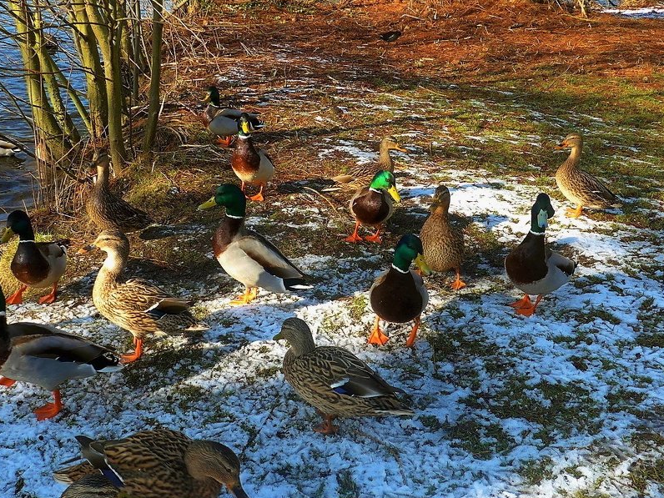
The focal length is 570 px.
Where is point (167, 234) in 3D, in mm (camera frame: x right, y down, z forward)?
(-1666, -143, 5667)

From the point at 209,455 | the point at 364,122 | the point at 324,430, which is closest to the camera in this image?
the point at 209,455

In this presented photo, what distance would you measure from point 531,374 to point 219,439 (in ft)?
6.89

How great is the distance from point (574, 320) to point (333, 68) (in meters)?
7.58

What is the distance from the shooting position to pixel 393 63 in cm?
1122

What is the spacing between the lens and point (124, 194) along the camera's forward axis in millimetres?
6480

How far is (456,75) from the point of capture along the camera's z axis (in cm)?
1060

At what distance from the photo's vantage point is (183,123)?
8.19 meters

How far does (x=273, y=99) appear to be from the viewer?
9.19m

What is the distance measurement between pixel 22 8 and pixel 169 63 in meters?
3.26

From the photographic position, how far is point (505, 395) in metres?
3.73

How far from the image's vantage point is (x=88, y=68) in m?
5.73

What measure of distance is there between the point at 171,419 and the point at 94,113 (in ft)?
15.2

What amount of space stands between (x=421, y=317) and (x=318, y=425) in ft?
4.55

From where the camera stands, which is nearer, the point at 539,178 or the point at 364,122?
the point at 539,178

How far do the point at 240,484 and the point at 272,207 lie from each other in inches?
145

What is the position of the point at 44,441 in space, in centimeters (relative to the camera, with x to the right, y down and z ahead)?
(-170, 114, 324)

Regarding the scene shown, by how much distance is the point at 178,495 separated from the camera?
283 cm

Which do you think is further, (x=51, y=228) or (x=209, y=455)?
(x=51, y=228)

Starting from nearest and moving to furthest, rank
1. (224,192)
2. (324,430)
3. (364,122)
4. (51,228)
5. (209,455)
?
(209,455) < (324,430) < (224,192) < (51,228) < (364,122)

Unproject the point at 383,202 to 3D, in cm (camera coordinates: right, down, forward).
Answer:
(46, -43, 529)

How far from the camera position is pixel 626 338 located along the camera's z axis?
426 centimetres

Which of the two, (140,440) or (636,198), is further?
(636,198)
